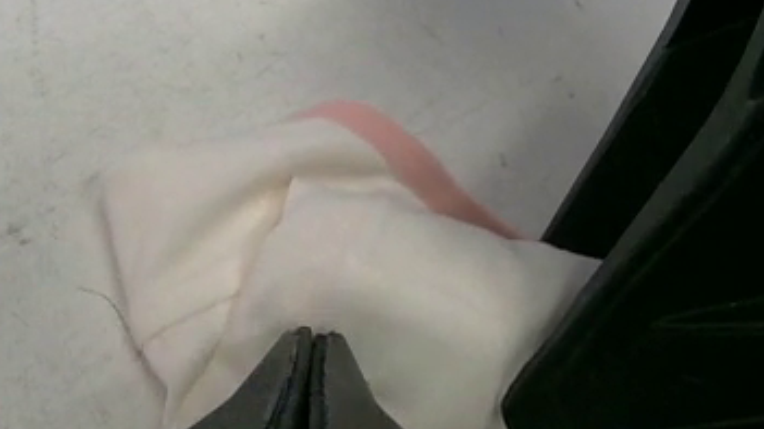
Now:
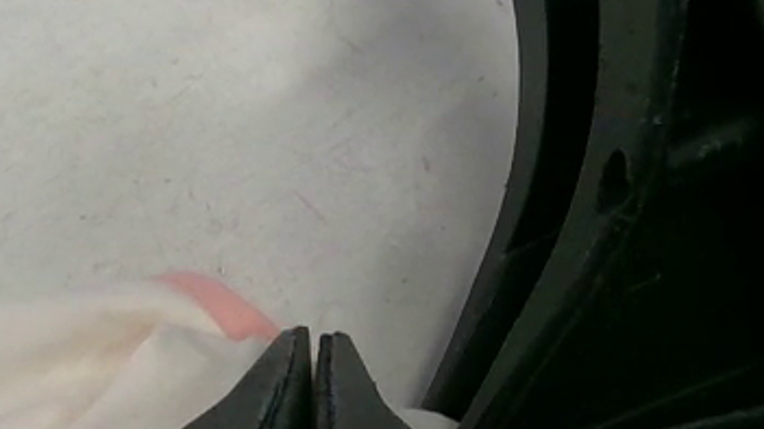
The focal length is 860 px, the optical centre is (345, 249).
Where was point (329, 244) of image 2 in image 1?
hidden
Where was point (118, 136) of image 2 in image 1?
[203, 107]
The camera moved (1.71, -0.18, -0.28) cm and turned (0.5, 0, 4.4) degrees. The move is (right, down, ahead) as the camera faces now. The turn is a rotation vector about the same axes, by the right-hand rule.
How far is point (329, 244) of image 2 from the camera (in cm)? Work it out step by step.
In image 1: hidden, so can't triangulate
Depth: about 19.5 cm
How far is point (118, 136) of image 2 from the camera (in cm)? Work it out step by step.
In image 1: (203, 107)
Lens distortion: small
With the camera's turn undone = (203, 107) rotated by (-0.5, 0, -4.4) degrees = (193, 126)
Shift in x = 193 - 118 = 75 px
Pixels from centre = 193 - 345 = -152 px
Depth = (focal length * move right - pixels from centre * move ahead) / shift = (860 * 1.71 - (-152) * (-0.28)) / 75 = (1470.6 - 42.56) / 75 = 1428.04 / 75 = 19.0 cm
